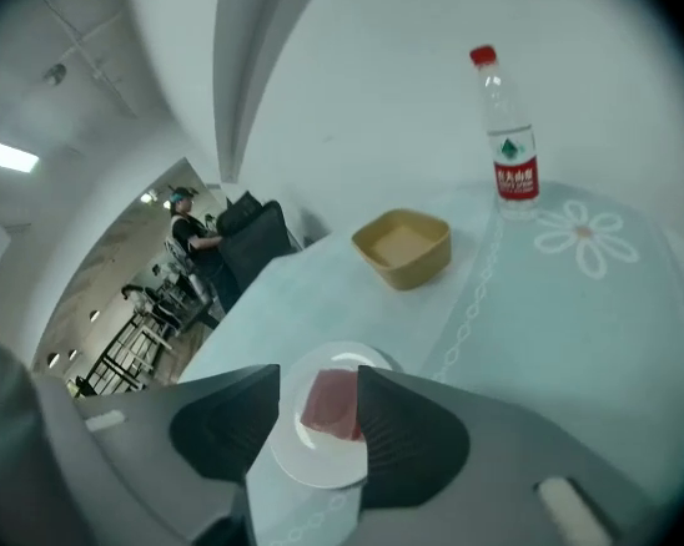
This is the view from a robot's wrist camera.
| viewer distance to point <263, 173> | 51.3 in. |
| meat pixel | <331, 407> |
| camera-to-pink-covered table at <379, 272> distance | Can't see any pink-covered table. |
